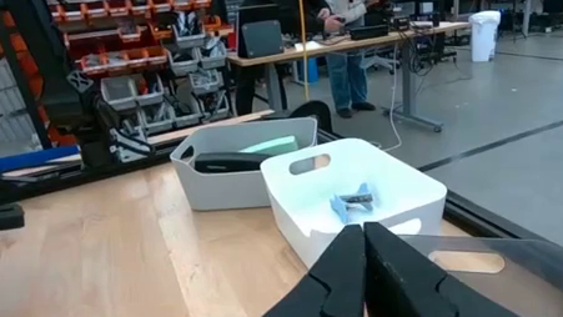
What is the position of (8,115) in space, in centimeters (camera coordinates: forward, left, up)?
(267.1, 167.6, 26.3)

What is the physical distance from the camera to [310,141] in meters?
0.620

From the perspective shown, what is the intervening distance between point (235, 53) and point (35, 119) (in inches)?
49.92

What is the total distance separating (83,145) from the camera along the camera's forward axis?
71.7 centimetres

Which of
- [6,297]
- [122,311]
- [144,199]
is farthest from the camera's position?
[144,199]

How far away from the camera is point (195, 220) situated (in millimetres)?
549

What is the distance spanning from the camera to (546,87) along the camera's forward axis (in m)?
3.512

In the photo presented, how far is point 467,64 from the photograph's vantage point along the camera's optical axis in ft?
15.311

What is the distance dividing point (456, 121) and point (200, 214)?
2906 mm

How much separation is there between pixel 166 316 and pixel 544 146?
273.7cm

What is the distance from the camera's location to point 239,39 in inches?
91.89

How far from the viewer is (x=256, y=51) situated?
233.5 centimetres

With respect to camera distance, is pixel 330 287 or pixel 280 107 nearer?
pixel 330 287

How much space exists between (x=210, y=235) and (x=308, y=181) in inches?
5.45

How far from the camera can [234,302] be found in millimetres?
389

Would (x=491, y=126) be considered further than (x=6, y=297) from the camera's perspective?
Yes

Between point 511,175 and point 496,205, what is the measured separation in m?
0.363

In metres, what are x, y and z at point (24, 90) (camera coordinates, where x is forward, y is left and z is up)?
(2.508, 1.482, 0.392)

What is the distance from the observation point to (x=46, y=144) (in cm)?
263.2

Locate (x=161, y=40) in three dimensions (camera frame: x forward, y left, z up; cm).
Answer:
(222.6, 62.4, 62.1)

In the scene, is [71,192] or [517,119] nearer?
[71,192]

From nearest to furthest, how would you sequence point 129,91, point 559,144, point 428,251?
point 428,251 < point 129,91 < point 559,144

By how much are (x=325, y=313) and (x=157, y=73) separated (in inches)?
93.23
